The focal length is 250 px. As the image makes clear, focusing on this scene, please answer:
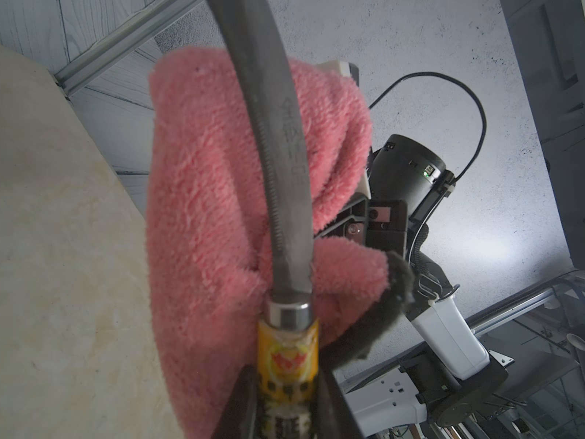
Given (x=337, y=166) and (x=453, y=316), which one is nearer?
(x=337, y=166)

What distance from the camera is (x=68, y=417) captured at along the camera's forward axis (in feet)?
0.75

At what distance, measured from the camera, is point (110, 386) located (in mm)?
285

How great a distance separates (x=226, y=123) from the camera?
0.239 feet

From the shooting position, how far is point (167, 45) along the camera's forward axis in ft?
1.75

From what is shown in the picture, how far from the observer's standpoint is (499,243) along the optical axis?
26.46 inches

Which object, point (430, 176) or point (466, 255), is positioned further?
point (466, 255)

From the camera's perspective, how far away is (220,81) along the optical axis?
72 mm

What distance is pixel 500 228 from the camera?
66.5 centimetres

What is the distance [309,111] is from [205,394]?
0.10m

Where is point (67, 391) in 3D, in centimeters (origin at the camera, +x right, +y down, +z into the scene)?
(-24.2, 17.2, 23.9)

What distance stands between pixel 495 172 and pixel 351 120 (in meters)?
0.73

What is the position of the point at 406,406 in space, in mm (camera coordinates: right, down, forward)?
(164, 254, 352)

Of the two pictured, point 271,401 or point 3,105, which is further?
point 3,105

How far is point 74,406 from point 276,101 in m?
0.36

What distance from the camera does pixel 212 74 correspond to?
71 mm

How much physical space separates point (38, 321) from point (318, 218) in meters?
0.34

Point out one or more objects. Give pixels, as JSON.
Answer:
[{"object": "yellow-black label band", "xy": [287, 353]}]
